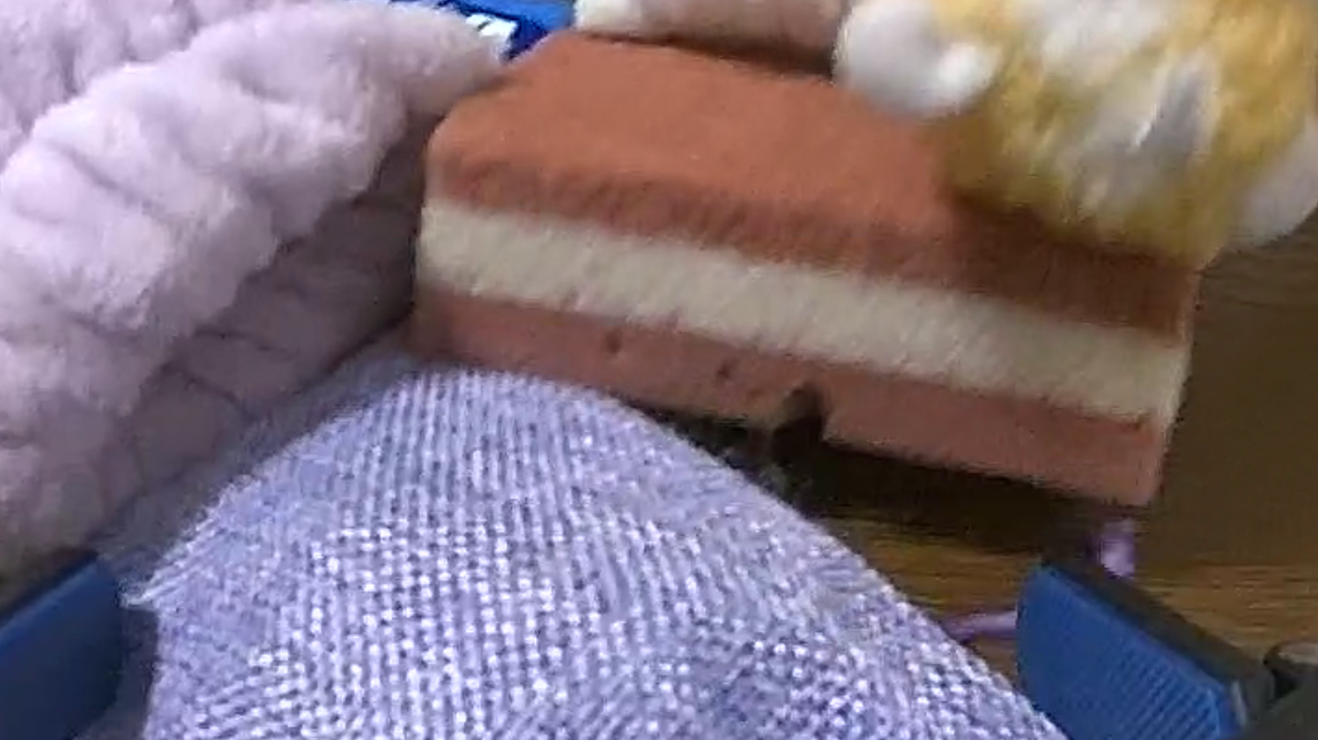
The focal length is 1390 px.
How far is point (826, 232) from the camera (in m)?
0.163
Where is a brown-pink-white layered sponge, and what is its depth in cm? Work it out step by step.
Pixel: (667, 229)
Edge pixels: (427, 176), (1189, 336)
Apparent size = √((1189 − 427)² + (336 − 176)²) = 779 px
True size ≈ 9.6 cm
Depth = focal length × true size ÷ apparent size = 1390 × 9.6 ÷ 779 = 17.1 cm
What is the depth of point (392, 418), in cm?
16.0
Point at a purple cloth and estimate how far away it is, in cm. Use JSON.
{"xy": [472, 664], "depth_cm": 11.0}
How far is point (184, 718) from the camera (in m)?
0.113
